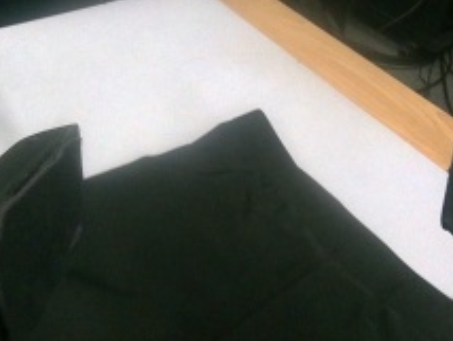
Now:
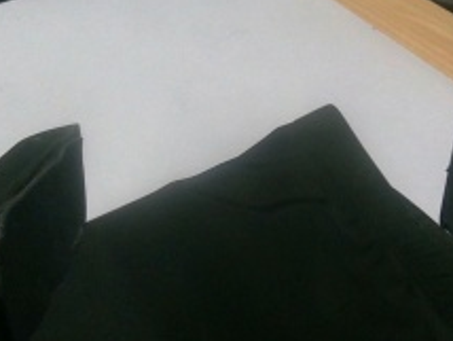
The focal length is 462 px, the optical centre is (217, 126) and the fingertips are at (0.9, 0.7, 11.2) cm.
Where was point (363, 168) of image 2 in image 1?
[278, 153]
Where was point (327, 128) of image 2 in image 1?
[255, 125]
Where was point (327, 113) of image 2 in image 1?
[256, 115]
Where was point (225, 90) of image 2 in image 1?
[184, 98]
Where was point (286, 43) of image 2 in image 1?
[232, 69]
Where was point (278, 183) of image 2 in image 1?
[219, 159]
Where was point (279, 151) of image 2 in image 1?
[221, 139]
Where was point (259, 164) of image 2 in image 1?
[206, 147]
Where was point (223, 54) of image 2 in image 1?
[184, 73]
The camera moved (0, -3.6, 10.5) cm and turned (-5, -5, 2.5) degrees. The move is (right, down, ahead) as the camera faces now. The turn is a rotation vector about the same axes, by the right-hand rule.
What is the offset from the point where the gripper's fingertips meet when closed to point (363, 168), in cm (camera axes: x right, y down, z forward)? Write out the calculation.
Match in image 1: (278, 153)
Lens distortion: small
With the camera's turn undone = (278, 153) rotated by (5, 5, -2.5) degrees = (320, 109)
Disparity in y = 109 - 168 = -59 px
Pixels from centre = 109 - 126 = -17 px
Depth = (focal length × move down - pixels from centre × move ahead) / disparity = (462 × (-3.6) - (-17) × 10.5) / (-59) = (-1663.2 - (-178.5)) / (-59) = -1484.7 / (-59) = 25.2 cm
Right of the camera = (x - centre x) × depth / focal length = (363 - 217) × 25.2 / 462 = 8.0 cm
Down from the camera = (y - centre y) × depth / focal length = (168 - 126) × 25.2 / 462 = 2.3 cm
Offset = (right, down, depth) - fingertips = (8.0, 2.3, 25.2) - (0.9, 0.7, 11.2) = (7.1, 1.6, 14.0) cm
Would the fingertips close on that exact spot? no
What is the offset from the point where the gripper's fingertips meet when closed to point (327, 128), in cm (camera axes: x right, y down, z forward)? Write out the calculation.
Match in image 1: (255, 125)
Lens distortion: small
With the camera's turn undone = (255, 125) rotated by (5, 5, -2.5) degrees = (295, 82)
Disparity in y = 82 - 128 = -46 px
Pixels from centre = 82 - 126 = -44 px
Depth = (focal length × move down - pixels from centre × move ahead) / disparity = (462 × (-3.6) - (-44) × 10.5) / (-46) = (-1663.2 - (-462)) / (-46) = -1201.2 / (-46) = 26.1 cm
Right of the camera = (x - centre x) × depth / focal length = (327 - 217) × 26.1 / 462 = 6.2 cm
Down from the camera = (y - centre y) × depth / focal length = (128 - 126) × 26.1 / 462 = 0.1 cm
Offset = (right, down, depth) - fingertips = (6.2, 0.1, 26.1) - (0.9, 0.7, 11.2) = (5.3, -0.6, 14.9) cm
Would the fingertips close on that exact spot? no
